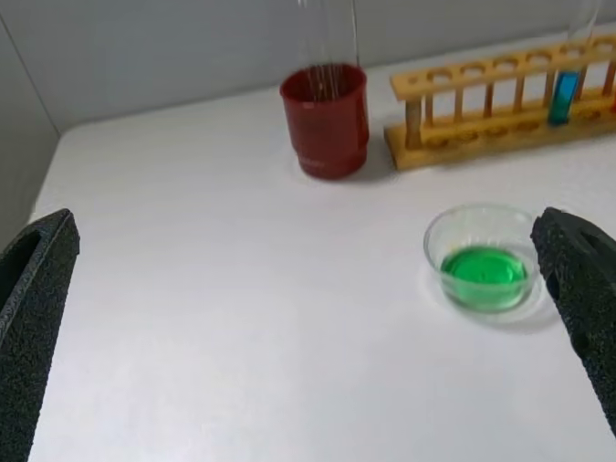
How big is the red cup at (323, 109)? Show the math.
Real size ≈ 11.0 cm
Edges: (321, 66), (328, 178)
Size in the image = sqrt((328 - 321)^2 + (178 - 66)^2) = 112 px
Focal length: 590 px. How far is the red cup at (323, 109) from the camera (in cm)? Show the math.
Depth = focal length * real size / size in the image = 590 * 11.0 / 112 = 57.9 cm
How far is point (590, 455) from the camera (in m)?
0.344
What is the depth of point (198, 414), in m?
0.418
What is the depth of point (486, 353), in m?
0.407
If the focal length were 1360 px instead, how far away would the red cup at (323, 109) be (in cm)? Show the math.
Depth = focal length * real size / size in the image = 1360 * 11.0 / 112 = 133.6 cm
